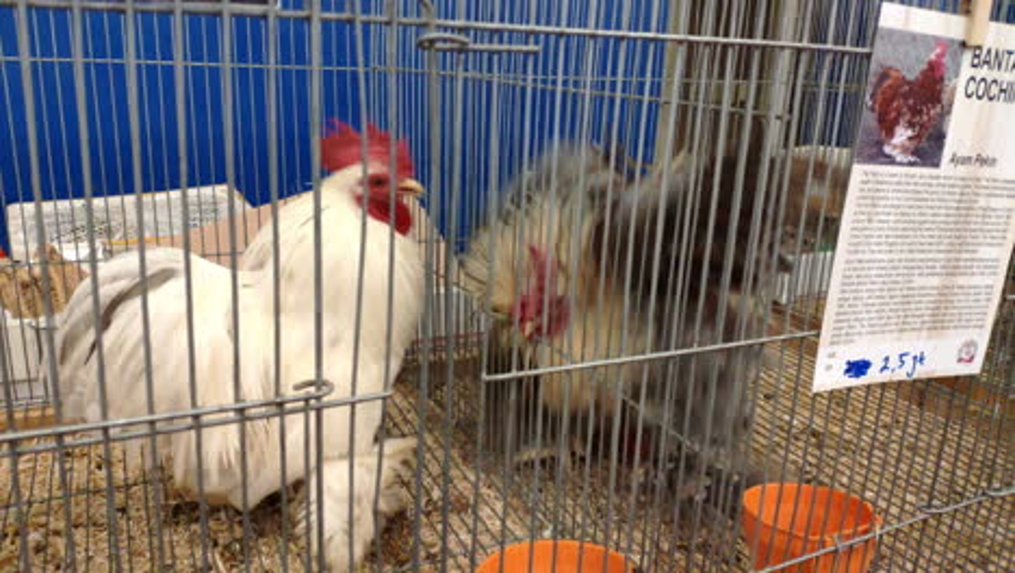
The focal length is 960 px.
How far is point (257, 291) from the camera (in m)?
0.891
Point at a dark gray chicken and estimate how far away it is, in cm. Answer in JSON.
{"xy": [632, 302], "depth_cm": 88.9}
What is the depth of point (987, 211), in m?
0.691
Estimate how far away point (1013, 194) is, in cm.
69.5
